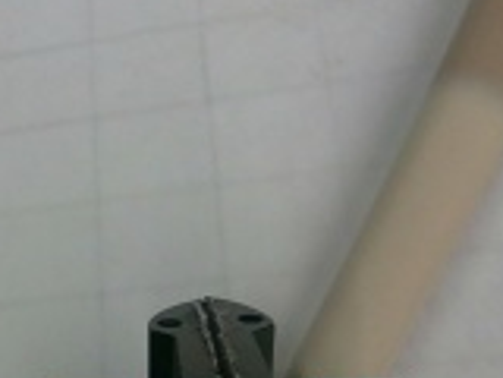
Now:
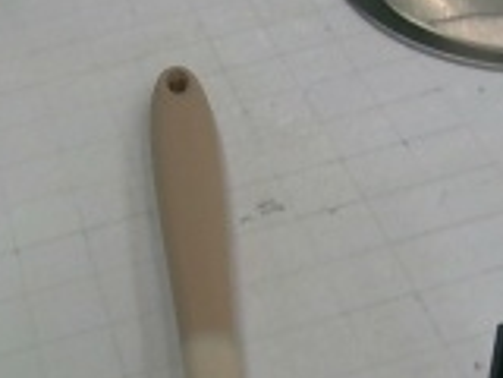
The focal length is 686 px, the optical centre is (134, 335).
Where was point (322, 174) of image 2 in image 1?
out of view
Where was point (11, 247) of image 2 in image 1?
out of view
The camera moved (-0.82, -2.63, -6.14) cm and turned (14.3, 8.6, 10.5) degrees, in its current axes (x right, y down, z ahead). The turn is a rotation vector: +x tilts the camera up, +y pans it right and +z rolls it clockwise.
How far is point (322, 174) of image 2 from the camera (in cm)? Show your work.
Same point in image 1: out of view, so can't triangulate
Depth by eye ~ 23.7 cm
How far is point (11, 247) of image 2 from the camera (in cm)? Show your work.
Same point in image 1: out of view, so can't triangulate
Depth by eye ~ 23.7 cm
